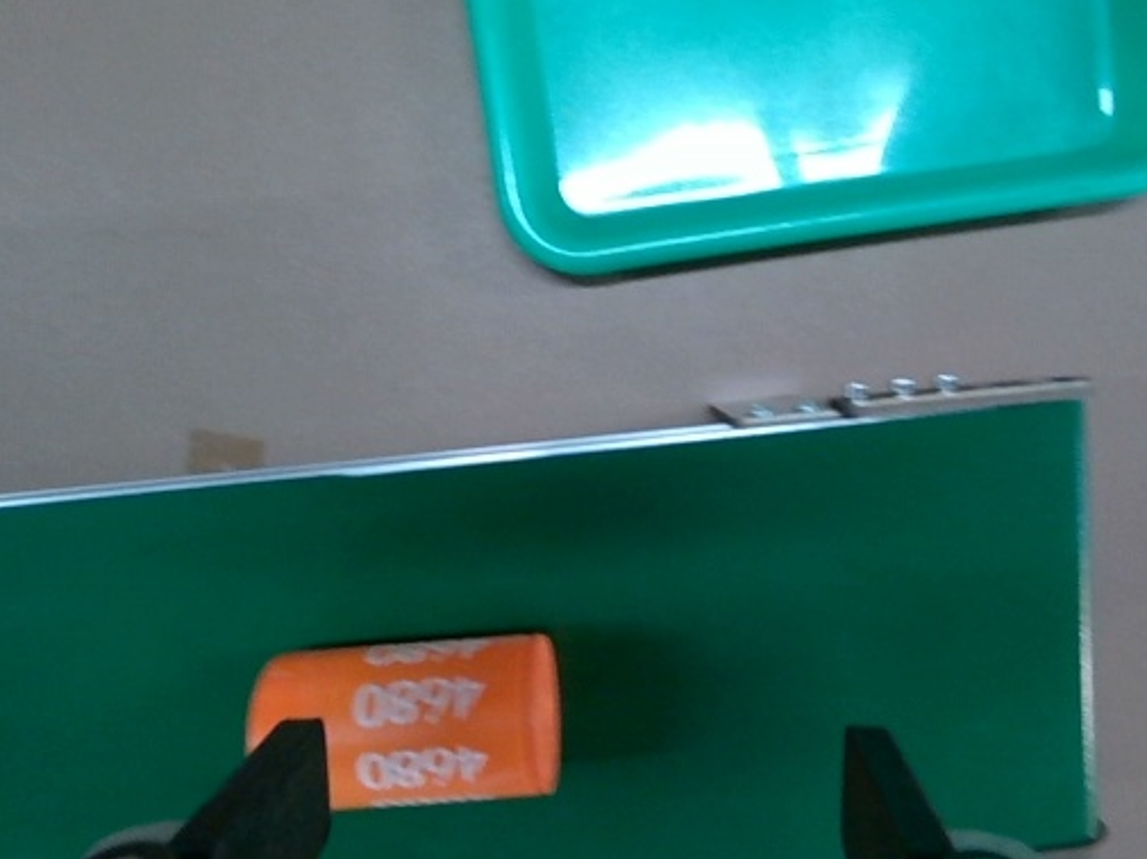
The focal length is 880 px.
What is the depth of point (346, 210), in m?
0.33
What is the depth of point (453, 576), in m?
0.27
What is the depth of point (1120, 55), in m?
0.32
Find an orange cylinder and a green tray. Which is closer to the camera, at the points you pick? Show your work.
Orange cylinder: pixel (407, 719), depth ≈ 23.9 cm
Green tray: pixel (825, 62), depth ≈ 32.5 cm
Depths: 23.9 < 32.5
Answer: orange cylinder
